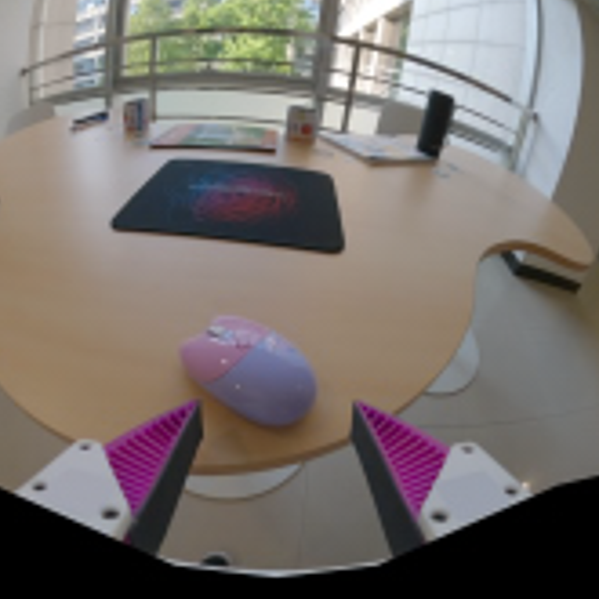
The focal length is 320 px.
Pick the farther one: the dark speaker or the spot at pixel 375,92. The spot at pixel 375,92.
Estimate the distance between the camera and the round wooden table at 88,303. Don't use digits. Twenty-five centimetres.
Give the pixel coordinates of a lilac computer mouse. 248,368
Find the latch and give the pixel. No latch in this image.
